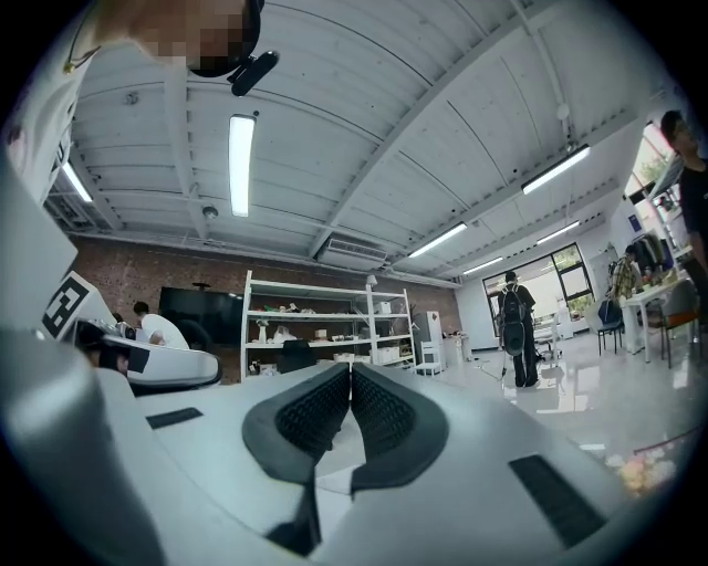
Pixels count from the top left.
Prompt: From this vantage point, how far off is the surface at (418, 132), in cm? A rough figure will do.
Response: 139 cm

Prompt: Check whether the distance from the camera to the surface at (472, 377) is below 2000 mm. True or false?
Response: false

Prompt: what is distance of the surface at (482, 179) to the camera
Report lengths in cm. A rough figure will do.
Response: 190 cm

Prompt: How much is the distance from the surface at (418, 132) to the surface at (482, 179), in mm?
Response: 1313 mm

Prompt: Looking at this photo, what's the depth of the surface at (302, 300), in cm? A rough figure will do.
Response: 310 cm

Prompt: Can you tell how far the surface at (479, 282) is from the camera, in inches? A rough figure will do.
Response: 214 in

